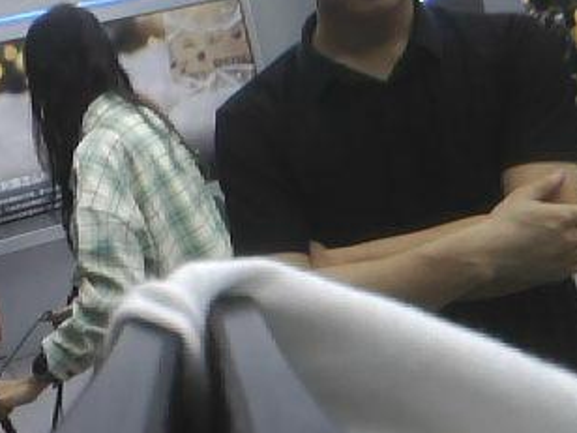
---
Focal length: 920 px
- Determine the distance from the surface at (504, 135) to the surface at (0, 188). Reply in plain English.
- Straight-line distance, the surface at (504, 135) to the surface at (0, 188): 161.9 inches.
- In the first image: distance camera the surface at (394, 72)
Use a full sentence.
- Measured from the camera, the surface at (394, 72) is 40.8 inches away.
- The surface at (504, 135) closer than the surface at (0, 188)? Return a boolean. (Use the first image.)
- True
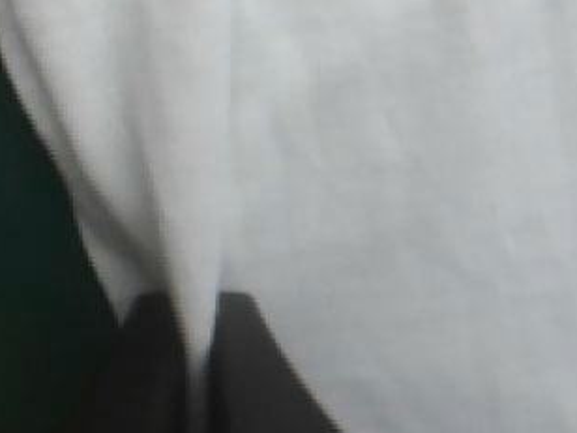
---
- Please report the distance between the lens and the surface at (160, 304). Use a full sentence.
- The distance from the camera to the surface at (160, 304) is 4.4 inches.
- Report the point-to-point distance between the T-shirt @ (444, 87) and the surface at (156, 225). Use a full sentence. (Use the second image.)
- The actual distance between the T-shirt @ (444, 87) and the surface at (156, 225) is close to 1.8 inches.
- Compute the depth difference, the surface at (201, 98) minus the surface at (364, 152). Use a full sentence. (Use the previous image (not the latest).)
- The additional distance from the camera to the surface at (201, 98), beyond the surface at (364, 152), is 156.4 inches.
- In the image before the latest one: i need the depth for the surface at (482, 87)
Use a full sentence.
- Looking through the camera, the surface at (482, 87) is about 41.3 inches away.
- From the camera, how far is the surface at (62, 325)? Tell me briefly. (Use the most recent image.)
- The depth of the surface at (62, 325) is 4.9 inches.
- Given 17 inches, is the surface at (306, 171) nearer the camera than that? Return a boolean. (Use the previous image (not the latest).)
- False
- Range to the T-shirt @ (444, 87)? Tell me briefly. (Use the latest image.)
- The depth of the T-shirt @ (444, 87) is 5.2 inches.
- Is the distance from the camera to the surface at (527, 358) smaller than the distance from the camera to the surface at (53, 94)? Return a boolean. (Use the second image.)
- False
